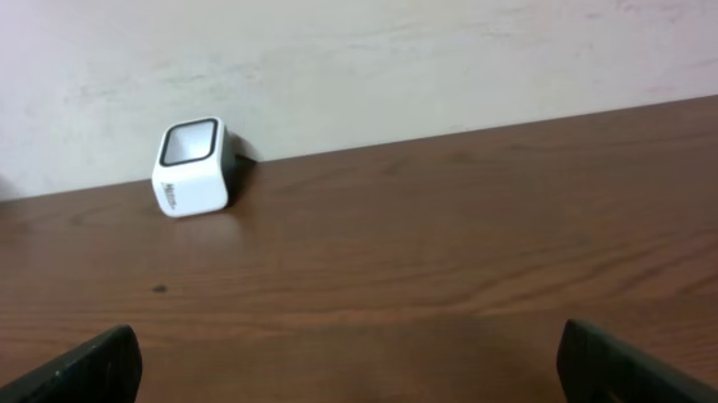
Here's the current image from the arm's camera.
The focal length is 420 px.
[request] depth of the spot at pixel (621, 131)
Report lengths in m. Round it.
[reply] 0.53
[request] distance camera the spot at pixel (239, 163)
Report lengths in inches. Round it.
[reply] 25
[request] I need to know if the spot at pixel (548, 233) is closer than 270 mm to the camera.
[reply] No
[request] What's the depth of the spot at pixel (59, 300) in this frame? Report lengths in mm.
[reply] 407
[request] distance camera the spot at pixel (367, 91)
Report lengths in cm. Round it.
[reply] 57
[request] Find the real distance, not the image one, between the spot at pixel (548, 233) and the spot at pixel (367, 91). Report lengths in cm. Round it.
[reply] 31
